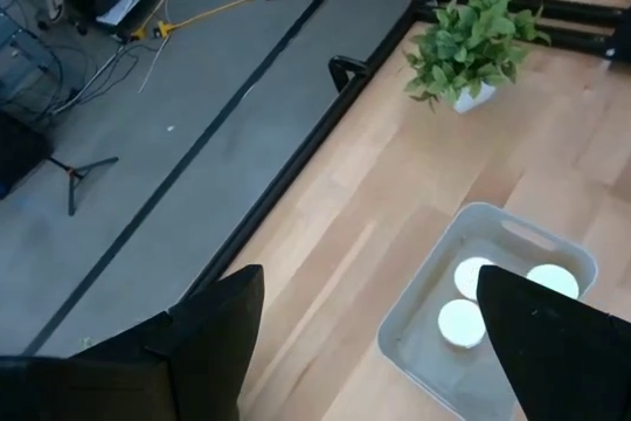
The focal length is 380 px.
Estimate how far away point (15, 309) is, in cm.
187.6
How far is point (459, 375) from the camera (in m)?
0.419
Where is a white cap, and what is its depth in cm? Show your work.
Location: (462, 325)
Opposite edges: (462, 299), (462, 346)
Span in the image = 346 - 299 = 47 px
True span ~ 4.6 cm
Depth = focal length * true span / span in the image = 380 * 4.6 / 47 = 37.2 cm
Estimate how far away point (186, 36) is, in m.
2.559
